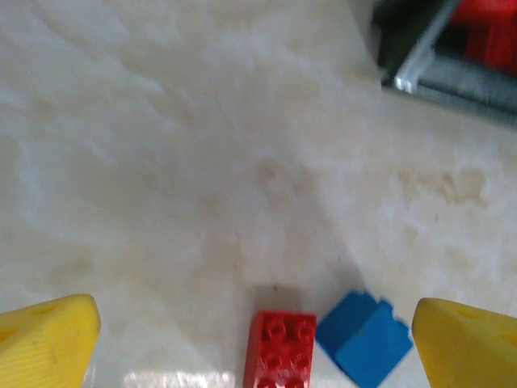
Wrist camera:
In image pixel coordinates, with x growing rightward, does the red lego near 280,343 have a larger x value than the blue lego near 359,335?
No
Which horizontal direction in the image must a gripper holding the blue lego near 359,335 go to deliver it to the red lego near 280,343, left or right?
Left
